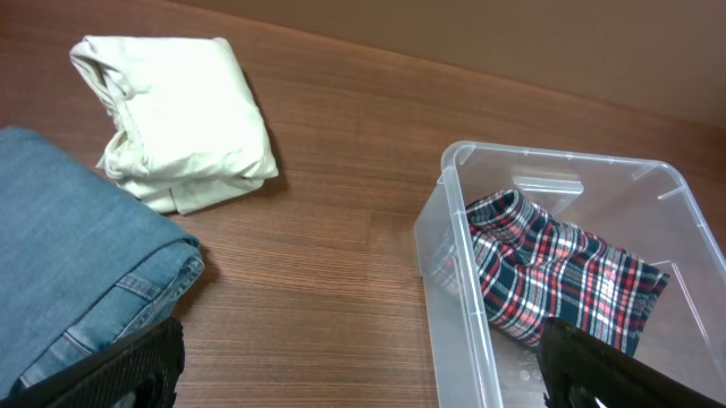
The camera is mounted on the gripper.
[request] If I'm looking through this camera, how far away is pixel (301,332)? Answer in a sentence.
[reply] I'd estimate 359 mm.
[request] If I'm looking through this camera, how far away is pixel (539,138)? Answer in a sentence.
[reply] I'd estimate 558 mm.
[request] If I'm looking through this camera, how far away is pixel (419,144)? Answer in a sentence.
[reply] I'd estimate 498 mm.
[request] If I'm looking through this camera, how far away is pixel (678,175)? Answer in a sentence.
[reply] I'd estimate 383 mm.
[request] If I'm looking through this camera, how far away is pixel (695,32)? Answer in a sentence.
[reply] I'd estimate 509 mm.
[request] If I'm looking through this camera, how far away is pixel (154,252)? Answer in a sentence.
[reply] I'd estimate 310 mm.
[request] How far off is pixel (695,32) from pixel (419,144)? Answer in a sentence.
[reply] The distance is about 419 mm.
[request] Say whether pixel (471,358) is located less than 210 mm from the camera that shot this.
[reply] no
